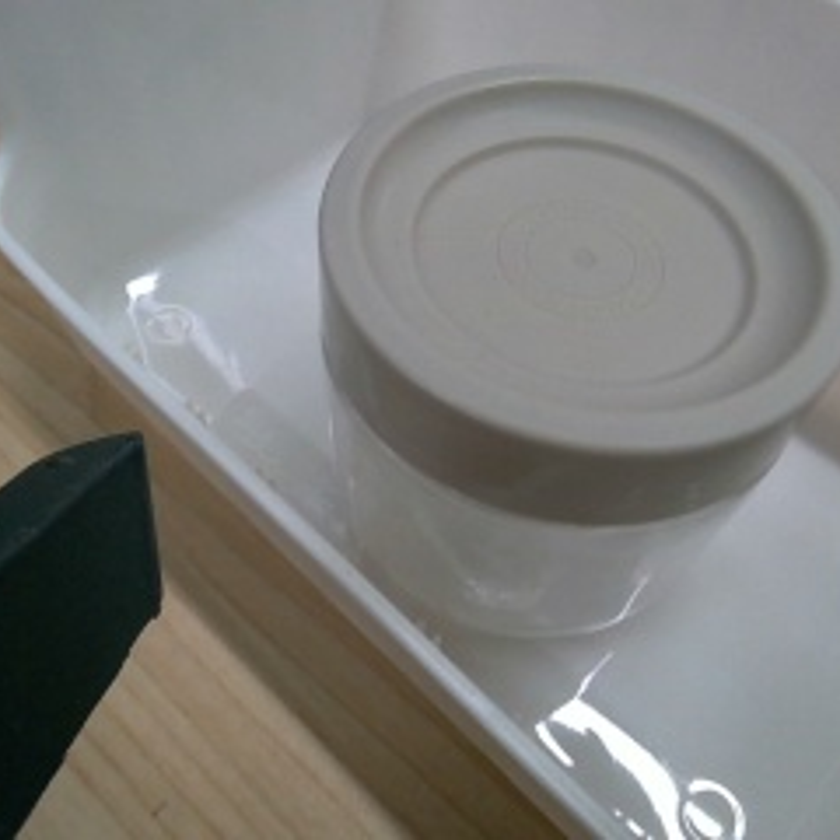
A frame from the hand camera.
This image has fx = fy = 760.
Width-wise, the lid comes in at 7.2 cm.
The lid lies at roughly 11.7 cm from the camera.
